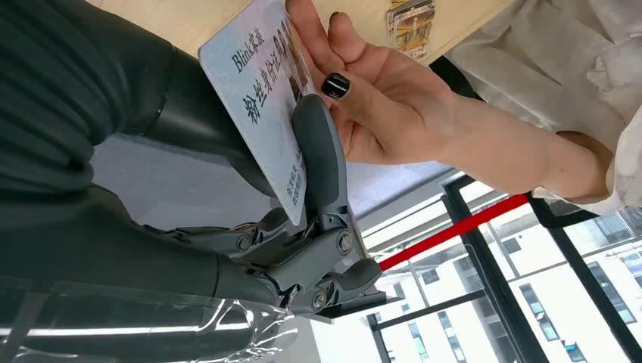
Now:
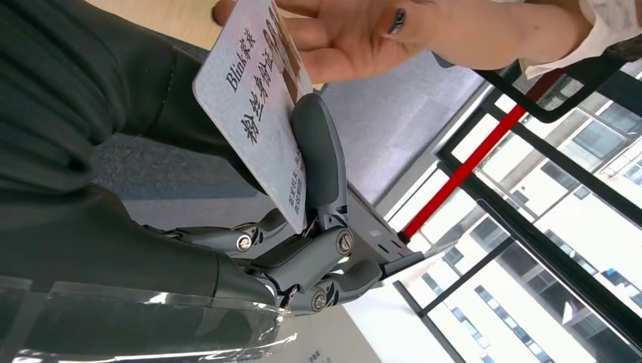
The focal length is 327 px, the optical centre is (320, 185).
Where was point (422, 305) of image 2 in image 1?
[380, 321]
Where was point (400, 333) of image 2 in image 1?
[348, 339]
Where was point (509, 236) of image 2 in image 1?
[481, 287]
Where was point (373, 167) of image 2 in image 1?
[378, 180]
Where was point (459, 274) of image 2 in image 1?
[427, 303]
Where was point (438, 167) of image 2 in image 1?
[442, 199]
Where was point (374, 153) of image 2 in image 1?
[383, 167]
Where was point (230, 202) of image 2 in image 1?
[229, 171]
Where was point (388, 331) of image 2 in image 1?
[338, 334]
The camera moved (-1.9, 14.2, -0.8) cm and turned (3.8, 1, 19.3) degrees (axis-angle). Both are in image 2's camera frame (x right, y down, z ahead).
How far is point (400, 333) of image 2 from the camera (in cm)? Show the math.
In image 1: (348, 339)
Lens distortion: small
Corrected for the turn = (348, 339) rotated by (-3.8, -1, -19.3) degrees = (398, 348)
Parallax in y = 348 - 333 = 15 px
Pixels from centre = 348 - 185 = 163 px
Depth = (focal length × move down - pixels from centre × move ahead) / parallax = (327 × 14.2 - 163 × (-0.8)) / 15 = (4643.4 - (-130.4)) / 15 = 4773.8 / 15 = 318.3 cm
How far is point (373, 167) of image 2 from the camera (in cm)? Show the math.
In image 1: (378, 180)
Lens distortion: small
Corrected for the turn = (378, 180) rotated by (-3.8, -1, -19.3) degrees = (371, 183)
Parallax in y = 183 - 167 = 16 px
Pixels from centre = 183 - 185 = -2 px
Depth = (focal length × move down - pixels from centre × move ahead) / parallax = (327 × 14.2 - (-2) × (-0.8)) / 16 = (4643.4 - 1.6) / 16 = 4641.8 / 16 = 290.1 cm
